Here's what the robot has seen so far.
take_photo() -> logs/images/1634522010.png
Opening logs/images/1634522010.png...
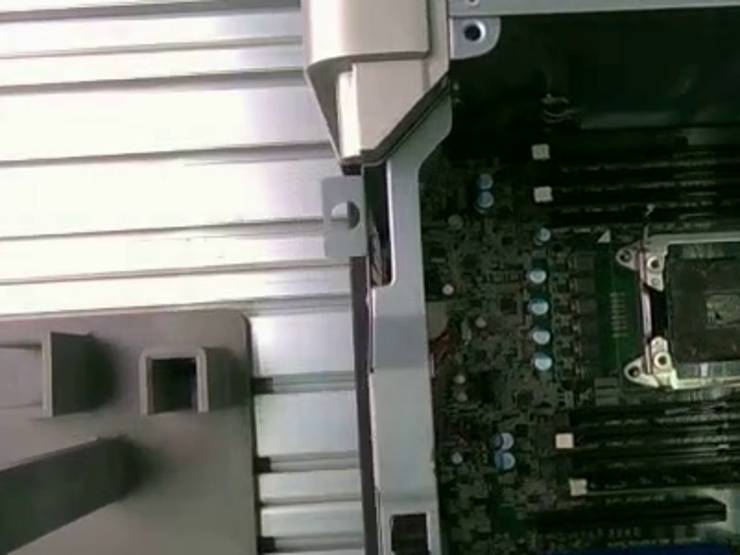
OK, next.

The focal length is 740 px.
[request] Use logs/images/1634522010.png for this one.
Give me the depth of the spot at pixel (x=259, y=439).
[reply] 37.0 cm.
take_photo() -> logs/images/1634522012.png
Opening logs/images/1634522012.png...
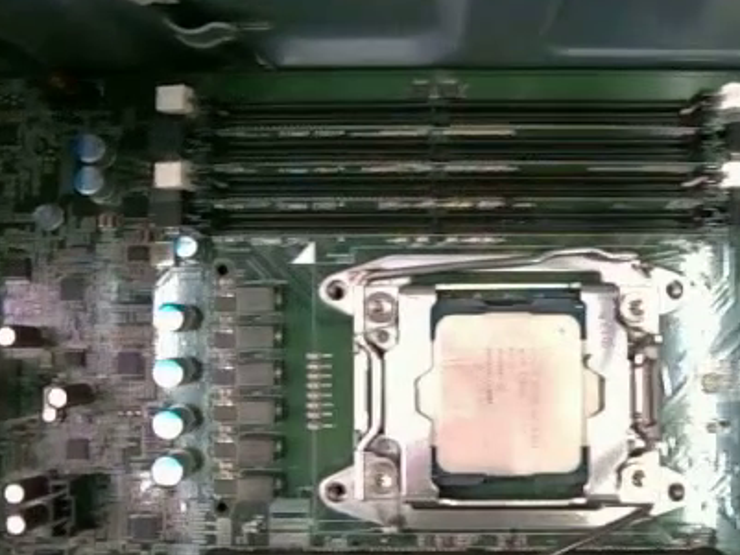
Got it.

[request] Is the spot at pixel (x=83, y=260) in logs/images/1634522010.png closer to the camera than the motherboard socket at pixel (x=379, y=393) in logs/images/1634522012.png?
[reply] No.
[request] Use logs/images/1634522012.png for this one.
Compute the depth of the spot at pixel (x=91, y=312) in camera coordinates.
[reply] 21.0 cm.
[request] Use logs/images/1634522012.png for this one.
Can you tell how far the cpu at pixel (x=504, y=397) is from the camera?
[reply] 19.3 cm.
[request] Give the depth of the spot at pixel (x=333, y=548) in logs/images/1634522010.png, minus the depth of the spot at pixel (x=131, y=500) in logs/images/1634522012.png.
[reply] 15.7 cm.
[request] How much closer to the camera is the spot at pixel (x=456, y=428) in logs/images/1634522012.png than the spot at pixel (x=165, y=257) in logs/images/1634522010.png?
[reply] 18.9 cm.
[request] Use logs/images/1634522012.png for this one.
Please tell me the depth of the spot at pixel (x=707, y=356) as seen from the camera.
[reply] 19.7 cm.
